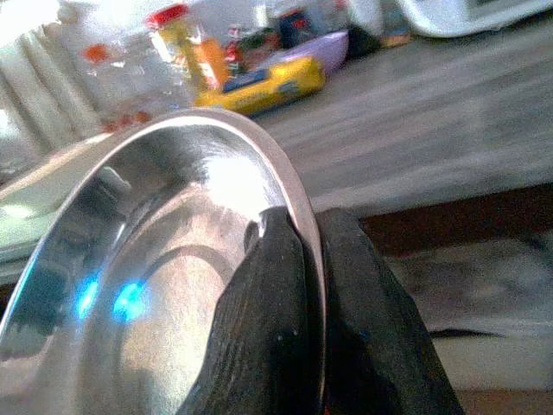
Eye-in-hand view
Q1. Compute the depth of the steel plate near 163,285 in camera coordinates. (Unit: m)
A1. 0.154 m.

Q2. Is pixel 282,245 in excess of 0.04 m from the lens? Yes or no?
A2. Yes.

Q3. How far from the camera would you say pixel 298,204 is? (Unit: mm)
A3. Around 89 mm.

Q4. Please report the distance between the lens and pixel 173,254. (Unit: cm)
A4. 15.9 cm, roughly.

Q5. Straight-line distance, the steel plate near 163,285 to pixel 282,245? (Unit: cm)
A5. Best guess: 9.9 cm.

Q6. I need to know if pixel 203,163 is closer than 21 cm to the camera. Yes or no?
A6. Yes.

